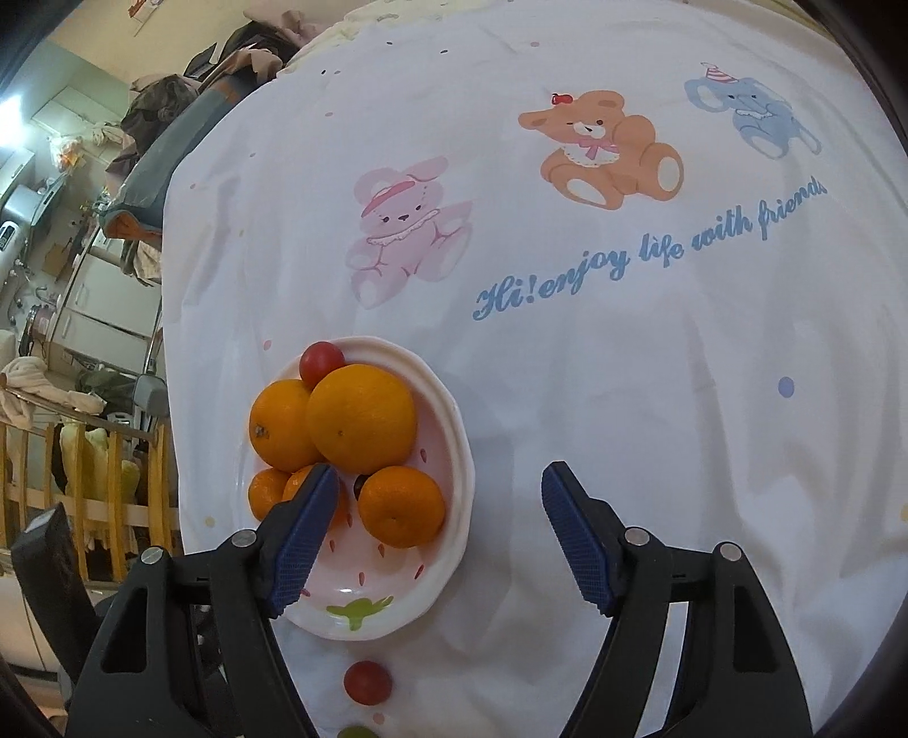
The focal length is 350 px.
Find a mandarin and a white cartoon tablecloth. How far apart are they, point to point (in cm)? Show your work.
Mandarin: pixel (402, 507), depth ~ 16.0 cm
White cartoon tablecloth: pixel (568, 284), depth ~ 17.8 cm
Gap in the image plane ~ 14.4 cm
Depth gap = 17.8 - 16.0 = 1.8 cm
Straight-line distance = sqrt(gap in the image plane**2 + depth gap**2) = sqrt(14.4**2 + 1.8**2) = 14.5 cm
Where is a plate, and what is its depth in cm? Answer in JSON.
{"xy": [448, 544], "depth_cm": 15.9}
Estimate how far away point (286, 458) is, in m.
0.20
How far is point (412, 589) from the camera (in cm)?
16.3
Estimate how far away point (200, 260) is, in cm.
34.4
